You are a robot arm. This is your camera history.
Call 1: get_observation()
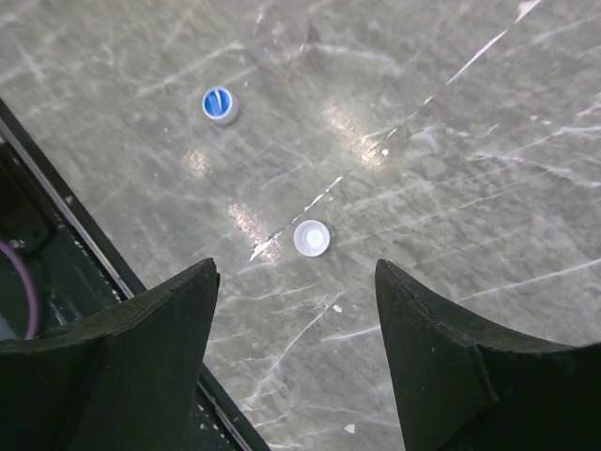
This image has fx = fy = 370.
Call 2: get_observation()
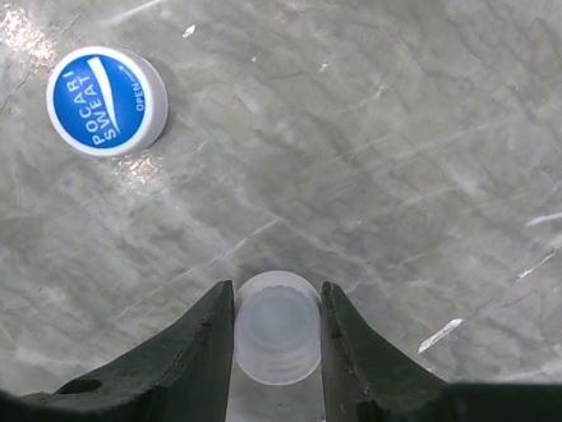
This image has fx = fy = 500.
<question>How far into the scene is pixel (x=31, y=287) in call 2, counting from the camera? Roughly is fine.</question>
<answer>163 millimeters.</answer>
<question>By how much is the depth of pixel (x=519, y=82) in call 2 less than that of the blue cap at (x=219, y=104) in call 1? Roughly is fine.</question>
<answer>181 millimeters.</answer>
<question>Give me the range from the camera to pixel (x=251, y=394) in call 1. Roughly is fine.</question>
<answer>341 millimeters.</answer>
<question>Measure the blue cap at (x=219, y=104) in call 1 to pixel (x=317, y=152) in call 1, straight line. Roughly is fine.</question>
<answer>99 millimeters.</answer>
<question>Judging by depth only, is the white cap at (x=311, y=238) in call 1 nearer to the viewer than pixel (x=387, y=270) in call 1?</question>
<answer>No.</answer>
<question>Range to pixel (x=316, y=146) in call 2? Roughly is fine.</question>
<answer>154 millimeters.</answer>
